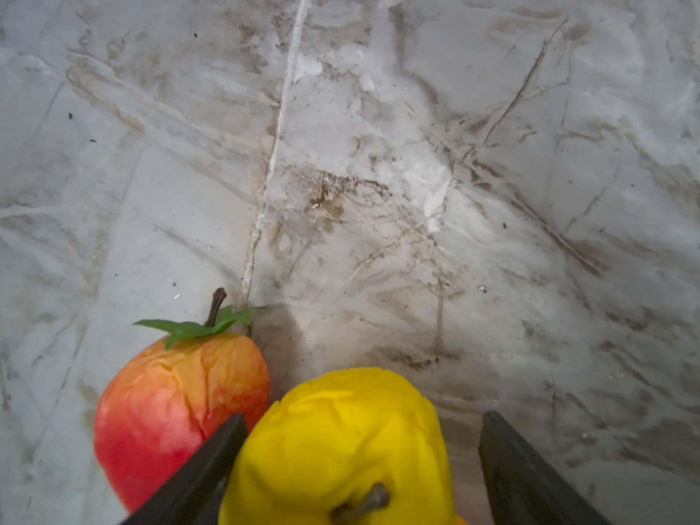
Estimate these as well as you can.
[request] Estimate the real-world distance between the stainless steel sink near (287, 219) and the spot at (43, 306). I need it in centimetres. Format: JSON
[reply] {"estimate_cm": null}
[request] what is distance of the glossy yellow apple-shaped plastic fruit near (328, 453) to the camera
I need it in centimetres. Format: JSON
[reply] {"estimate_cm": 7.3}
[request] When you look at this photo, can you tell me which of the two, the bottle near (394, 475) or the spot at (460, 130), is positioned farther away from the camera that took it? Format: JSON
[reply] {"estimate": null}
